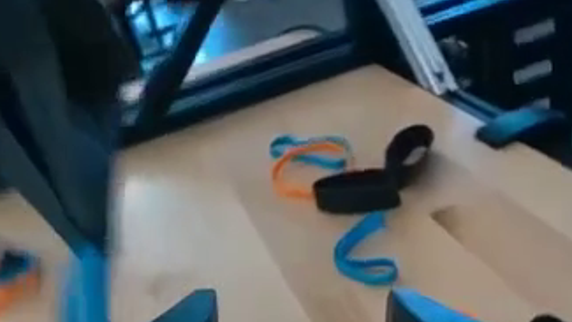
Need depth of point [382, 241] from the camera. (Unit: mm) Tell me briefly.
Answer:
Point [382, 241] has a depth from the camera of 329 mm.
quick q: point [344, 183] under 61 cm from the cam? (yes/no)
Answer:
yes
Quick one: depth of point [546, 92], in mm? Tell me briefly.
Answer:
Point [546, 92] lies at roughly 638 mm from the camera.
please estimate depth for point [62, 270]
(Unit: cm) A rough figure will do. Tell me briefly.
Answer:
Measured from the camera, point [62, 270] is 37 cm away.
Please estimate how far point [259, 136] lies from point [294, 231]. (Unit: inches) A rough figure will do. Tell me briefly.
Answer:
Point [259, 136] and point [294, 231] sit about 6 in from each other.
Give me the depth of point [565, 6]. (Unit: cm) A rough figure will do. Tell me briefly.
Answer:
The estimated depth of point [565, 6] from the camera is 61 cm.
